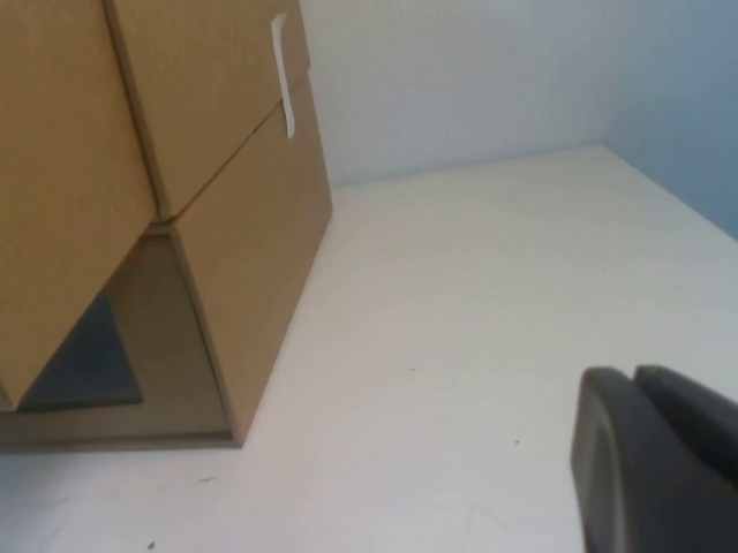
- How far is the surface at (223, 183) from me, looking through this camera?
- Around 16.2 inches
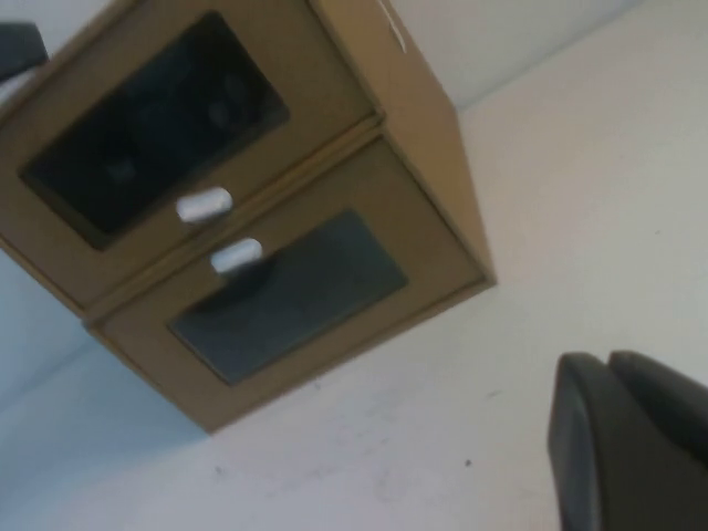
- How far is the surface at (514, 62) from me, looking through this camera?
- Around 29.2 inches
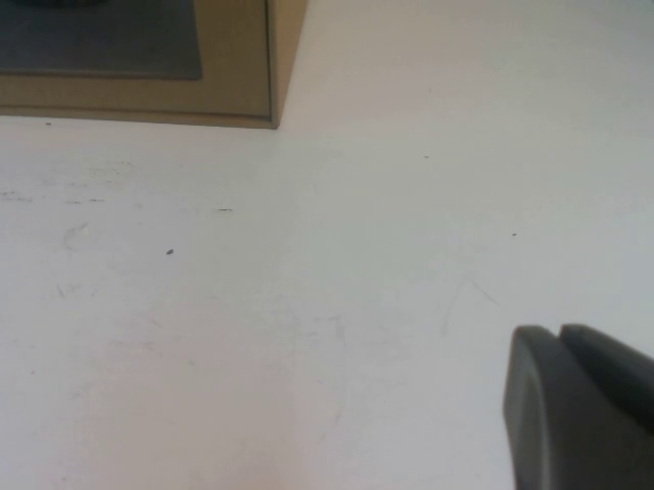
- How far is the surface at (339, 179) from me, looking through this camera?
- Around 15.9 inches
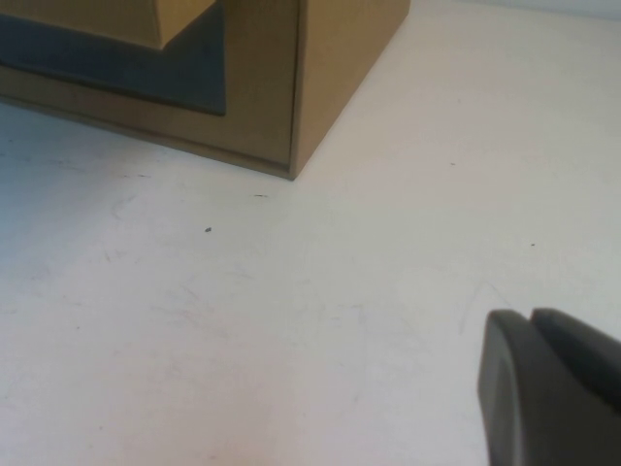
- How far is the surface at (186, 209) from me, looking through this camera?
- Around 14.4 inches
